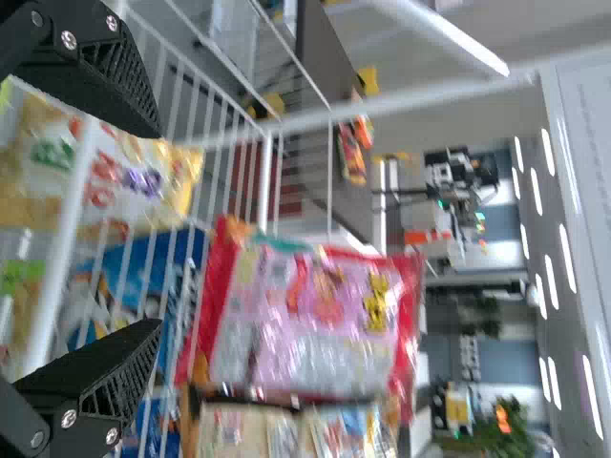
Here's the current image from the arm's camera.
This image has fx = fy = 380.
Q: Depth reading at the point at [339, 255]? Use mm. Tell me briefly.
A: 405 mm.
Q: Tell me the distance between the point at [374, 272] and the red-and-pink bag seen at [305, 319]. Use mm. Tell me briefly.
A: The distance is about 88 mm.
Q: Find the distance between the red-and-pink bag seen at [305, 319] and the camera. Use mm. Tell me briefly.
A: Around 367 mm.
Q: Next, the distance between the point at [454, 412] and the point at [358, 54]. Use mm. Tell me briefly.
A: Around 6058 mm, point to point.
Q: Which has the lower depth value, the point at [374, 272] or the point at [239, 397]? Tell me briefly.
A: the point at [239, 397]
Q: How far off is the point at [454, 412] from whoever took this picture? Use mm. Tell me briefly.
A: About 6030 mm.
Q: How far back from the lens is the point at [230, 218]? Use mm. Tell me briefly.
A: Somewhere near 391 mm.
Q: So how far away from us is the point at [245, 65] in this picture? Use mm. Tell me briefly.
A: Around 2126 mm.
